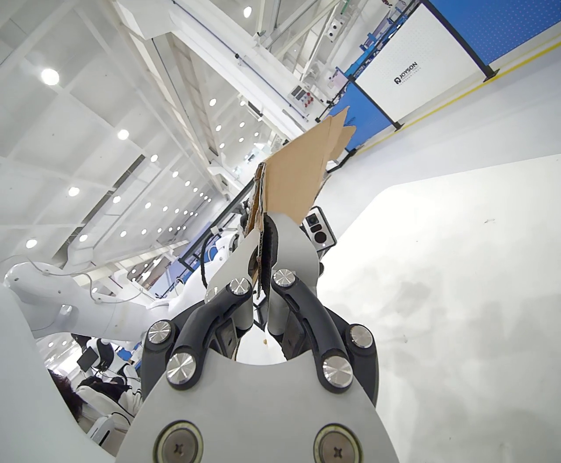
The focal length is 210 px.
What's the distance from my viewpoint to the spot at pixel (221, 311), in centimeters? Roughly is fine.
I'd say 8 centimeters.

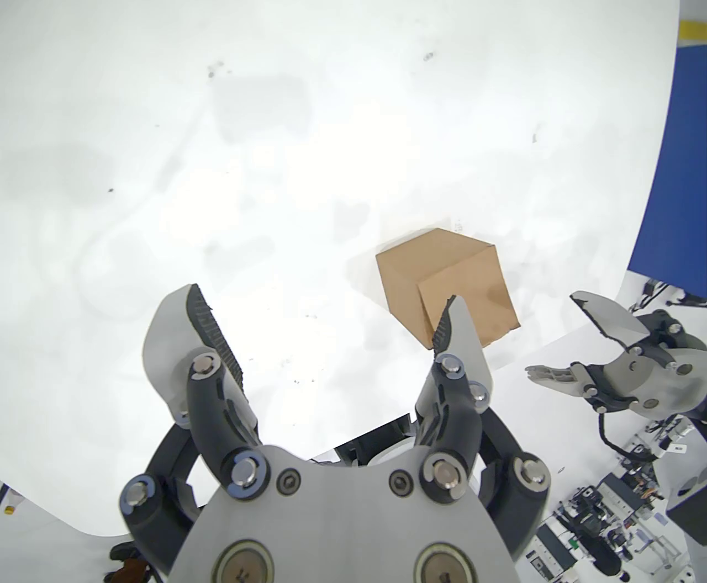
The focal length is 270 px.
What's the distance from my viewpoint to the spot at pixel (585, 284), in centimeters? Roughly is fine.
I'd say 44 centimeters.

